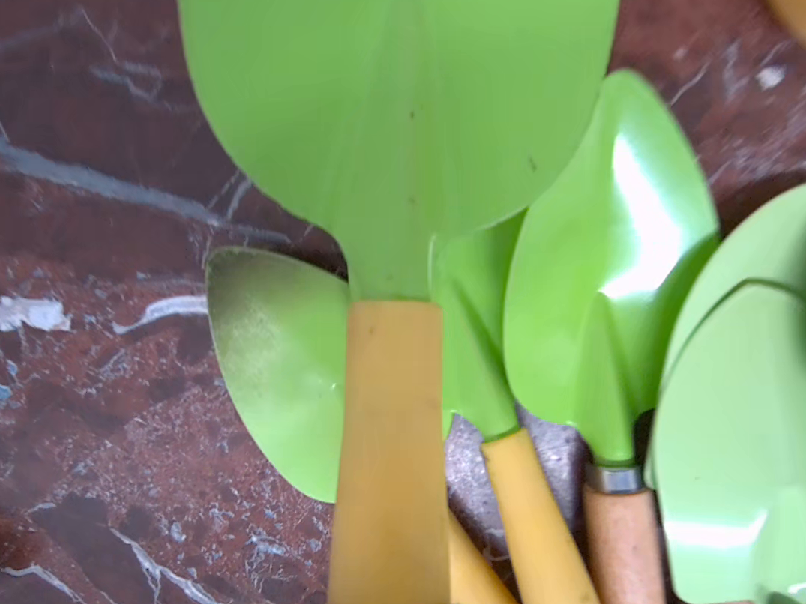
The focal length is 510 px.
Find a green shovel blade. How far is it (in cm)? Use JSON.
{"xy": [621, 229], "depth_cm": 15.9}
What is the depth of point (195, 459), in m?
0.206
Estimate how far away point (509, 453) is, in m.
0.169
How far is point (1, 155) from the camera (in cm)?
18.2
